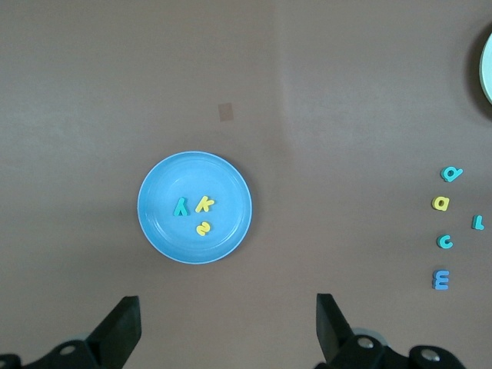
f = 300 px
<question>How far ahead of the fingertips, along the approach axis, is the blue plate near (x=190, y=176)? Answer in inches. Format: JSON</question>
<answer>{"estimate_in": 14.5}</answer>
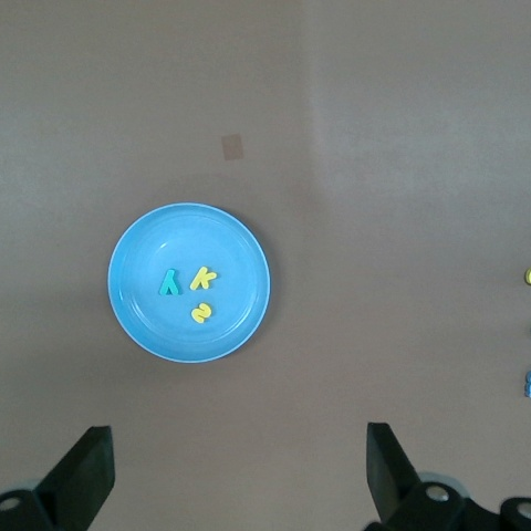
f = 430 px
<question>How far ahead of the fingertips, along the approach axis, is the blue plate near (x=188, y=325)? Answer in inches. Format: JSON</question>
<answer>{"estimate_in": 15.0}</answer>
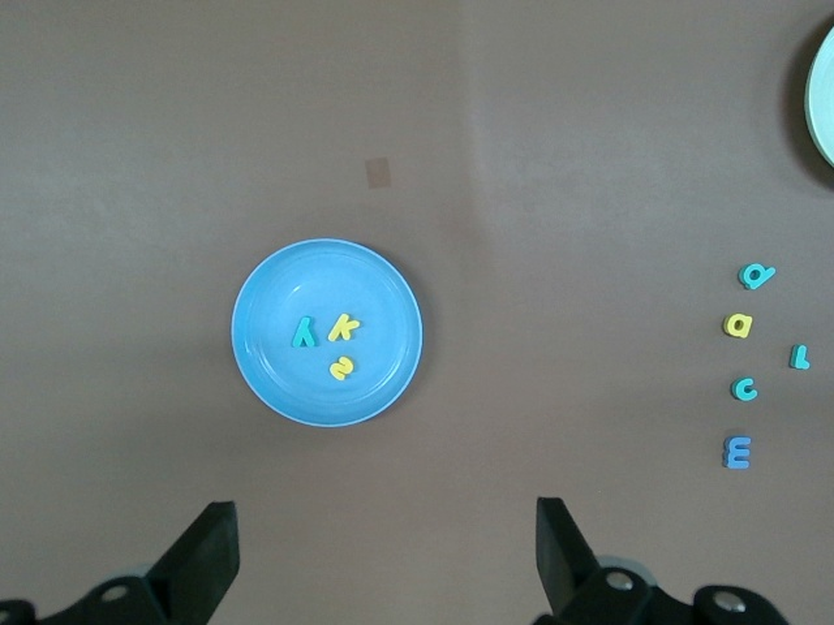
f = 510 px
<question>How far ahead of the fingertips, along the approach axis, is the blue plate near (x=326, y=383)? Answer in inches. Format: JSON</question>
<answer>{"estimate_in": 15.0}</answer>
